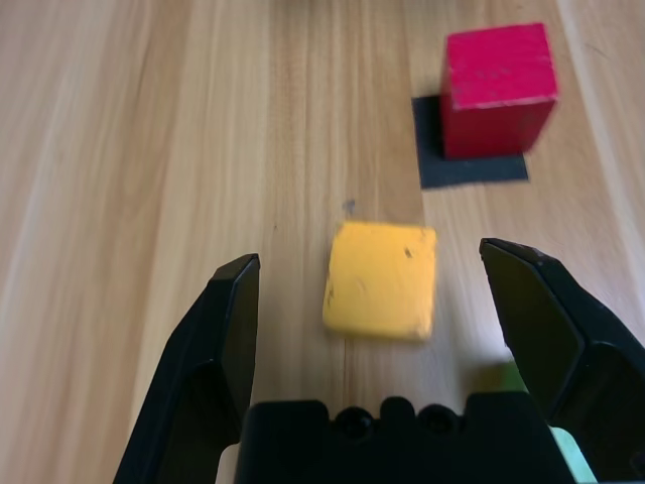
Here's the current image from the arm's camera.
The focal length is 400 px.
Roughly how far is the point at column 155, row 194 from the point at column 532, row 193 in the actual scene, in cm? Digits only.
19.4

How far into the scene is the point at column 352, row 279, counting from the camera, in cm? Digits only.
14.8

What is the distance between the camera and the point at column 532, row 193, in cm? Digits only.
18.6

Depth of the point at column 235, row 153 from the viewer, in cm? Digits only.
22.0

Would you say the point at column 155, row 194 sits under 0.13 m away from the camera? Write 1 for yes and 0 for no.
0

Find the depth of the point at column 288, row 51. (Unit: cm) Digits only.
23.7

